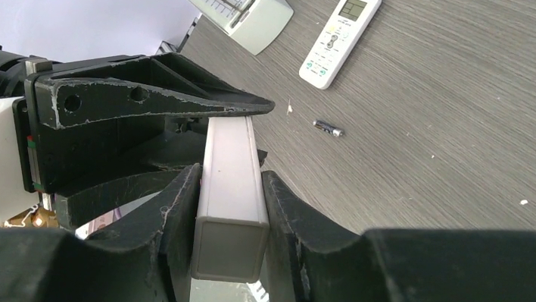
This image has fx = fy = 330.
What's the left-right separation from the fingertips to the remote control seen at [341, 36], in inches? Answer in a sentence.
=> In the left-right direction, the remote control seen at [341, 36] is displaced from the claw by 5.2 in to the right.
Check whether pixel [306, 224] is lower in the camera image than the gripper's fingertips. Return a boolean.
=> True.
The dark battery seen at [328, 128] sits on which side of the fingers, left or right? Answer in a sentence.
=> In the photo, the dark battery seen at [328, 128] is found to the right of the gripper.
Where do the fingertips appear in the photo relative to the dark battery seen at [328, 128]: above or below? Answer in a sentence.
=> In the photo, the fingertips are below the dark battery seen at [328, 128].
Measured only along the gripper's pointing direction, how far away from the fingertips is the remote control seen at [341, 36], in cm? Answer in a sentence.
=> Ignoring sideways offset, the remote control seen at [341, 36] is ahead of the fingertips along the gripper's axis by 27.6 cm.
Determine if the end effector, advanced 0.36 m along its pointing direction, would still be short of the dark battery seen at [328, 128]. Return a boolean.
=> false
